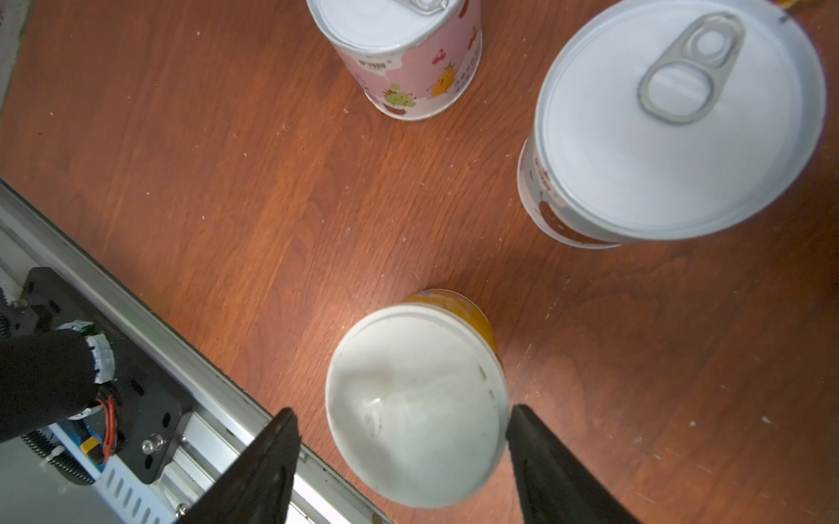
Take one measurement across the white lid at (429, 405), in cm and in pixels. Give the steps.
Actual size ≈ 6.4 cm
Endpoints: (326, 405), (507, 405)
Size in pixels = 507 - 326 = 181 px
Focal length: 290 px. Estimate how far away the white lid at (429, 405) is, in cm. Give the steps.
Depth = focal length × actual size / size in pixels = 290 × 6.4 / 181 = 10.3 cm
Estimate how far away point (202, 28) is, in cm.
22.6
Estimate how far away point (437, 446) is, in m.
0.098
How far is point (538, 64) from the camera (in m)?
0.160
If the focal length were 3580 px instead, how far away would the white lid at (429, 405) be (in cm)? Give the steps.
Depth = focal length × actual size / size in pixels = 3580 × 6.4 / 181 = 126.6 cm
